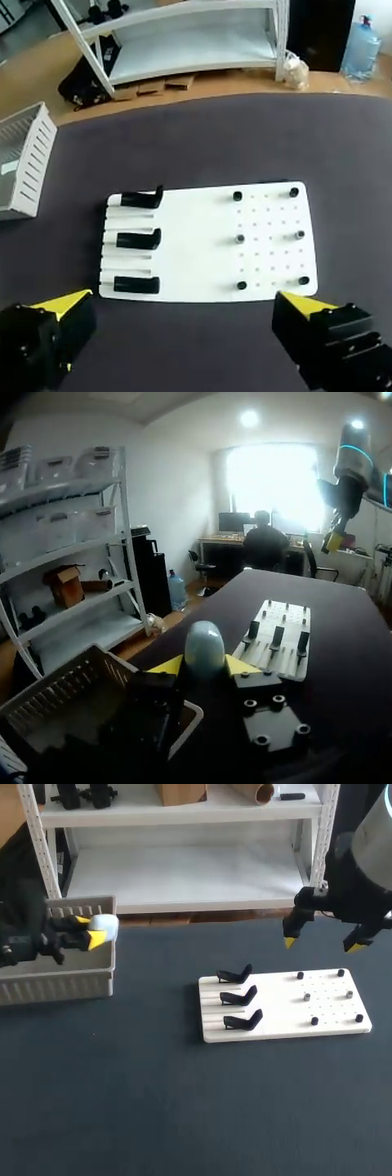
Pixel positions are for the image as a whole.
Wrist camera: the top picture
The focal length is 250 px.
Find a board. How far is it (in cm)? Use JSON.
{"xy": [206, 243], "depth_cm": 32.7}
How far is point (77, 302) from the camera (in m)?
0.087
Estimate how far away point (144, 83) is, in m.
1.512
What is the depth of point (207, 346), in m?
0.284
